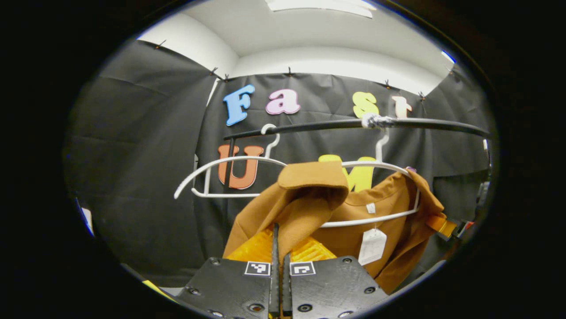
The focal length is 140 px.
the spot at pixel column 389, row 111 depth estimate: 64 centimeters
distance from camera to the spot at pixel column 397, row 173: 18 centimeters
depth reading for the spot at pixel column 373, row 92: 69 centimeters
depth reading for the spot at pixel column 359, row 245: 15 centimeters
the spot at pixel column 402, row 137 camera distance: 60 centimeters
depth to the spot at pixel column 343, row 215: 16 centimeters
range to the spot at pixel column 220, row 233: 78 centimeters
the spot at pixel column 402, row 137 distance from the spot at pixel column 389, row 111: 20 centimeters
